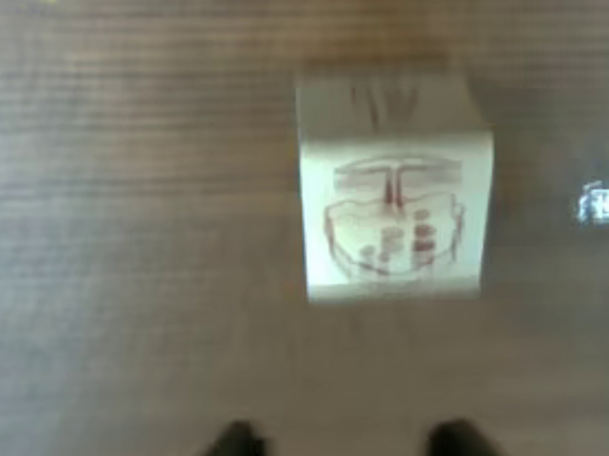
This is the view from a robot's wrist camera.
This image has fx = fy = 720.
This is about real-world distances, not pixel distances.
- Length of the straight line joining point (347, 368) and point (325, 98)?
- 8.0 cm
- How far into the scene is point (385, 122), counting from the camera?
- 11.8 cm
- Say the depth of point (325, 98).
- 12.9 cm
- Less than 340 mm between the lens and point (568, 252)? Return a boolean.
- true
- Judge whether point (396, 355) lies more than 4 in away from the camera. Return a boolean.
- true
